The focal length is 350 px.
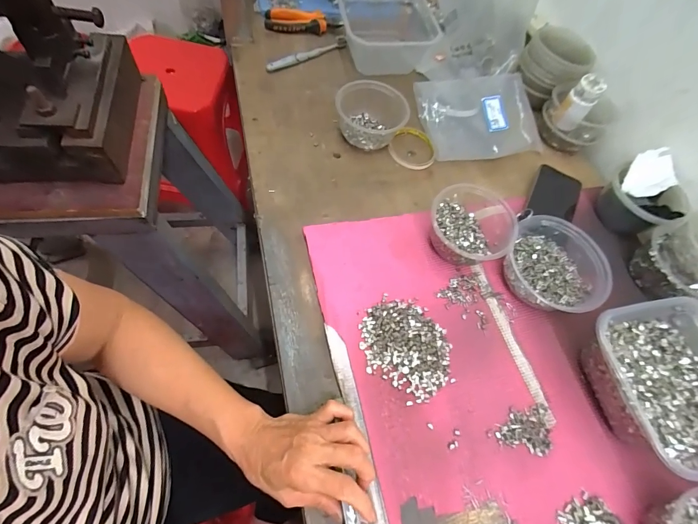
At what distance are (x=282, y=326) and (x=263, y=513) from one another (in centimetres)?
62.8

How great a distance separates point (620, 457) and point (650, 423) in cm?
6.4

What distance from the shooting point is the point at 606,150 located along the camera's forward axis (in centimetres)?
60.6

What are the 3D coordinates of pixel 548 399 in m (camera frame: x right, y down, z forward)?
(0.241, 0.165, 0.426)

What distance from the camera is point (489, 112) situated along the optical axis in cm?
61.8

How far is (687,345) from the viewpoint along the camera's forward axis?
43.9cm

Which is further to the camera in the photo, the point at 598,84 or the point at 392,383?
the point at 598,84

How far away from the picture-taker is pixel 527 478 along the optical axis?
1.248 ft

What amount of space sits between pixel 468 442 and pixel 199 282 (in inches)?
22.33

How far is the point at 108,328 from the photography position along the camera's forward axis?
14.26 inches

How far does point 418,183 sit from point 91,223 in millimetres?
500

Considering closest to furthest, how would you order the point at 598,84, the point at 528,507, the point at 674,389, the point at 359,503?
the point at 359,503 → the point at 528,507 → the point at 674,389 → the point at 598,84

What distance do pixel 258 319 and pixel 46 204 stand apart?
0.665 metres

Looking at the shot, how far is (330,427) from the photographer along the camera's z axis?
1.135 ft

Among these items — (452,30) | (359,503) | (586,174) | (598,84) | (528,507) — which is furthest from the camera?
(452,30)

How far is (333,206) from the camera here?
0.525 meters

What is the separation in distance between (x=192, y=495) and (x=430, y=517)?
35.9cm

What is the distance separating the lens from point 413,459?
14.73 inches

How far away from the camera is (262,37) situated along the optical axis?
67.1cm

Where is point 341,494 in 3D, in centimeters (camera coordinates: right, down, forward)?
(-0.6, 20.1, 30.5)

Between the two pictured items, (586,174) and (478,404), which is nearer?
(478,404)

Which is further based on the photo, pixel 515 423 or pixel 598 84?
pixel 598 84

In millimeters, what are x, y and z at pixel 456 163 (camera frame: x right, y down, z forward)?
(177, -163, 584)
